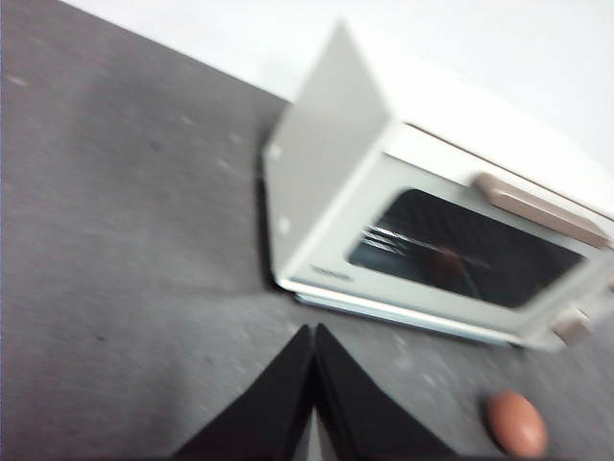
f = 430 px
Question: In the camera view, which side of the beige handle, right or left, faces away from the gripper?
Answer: Right

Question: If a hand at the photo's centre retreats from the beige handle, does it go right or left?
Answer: Left

